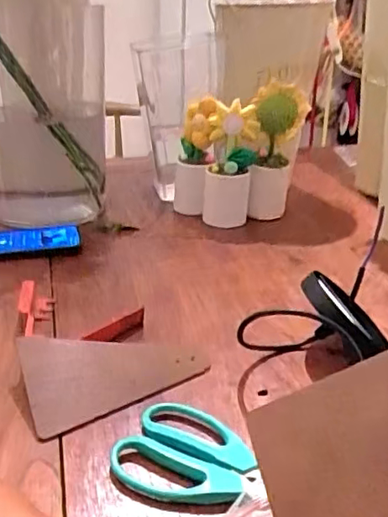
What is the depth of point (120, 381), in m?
0.47
